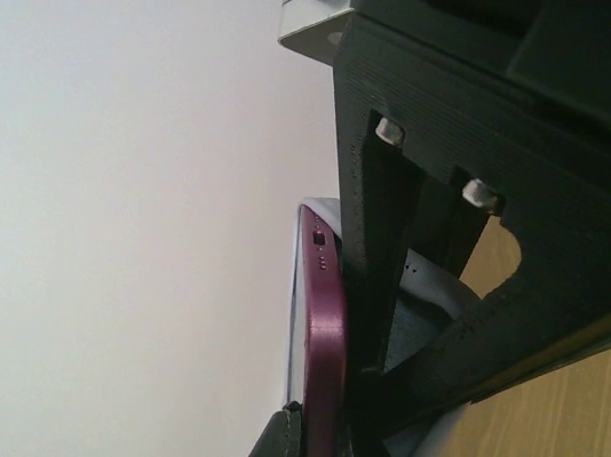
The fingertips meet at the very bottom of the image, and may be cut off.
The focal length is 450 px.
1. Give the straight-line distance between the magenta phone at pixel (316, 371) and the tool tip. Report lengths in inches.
0.8
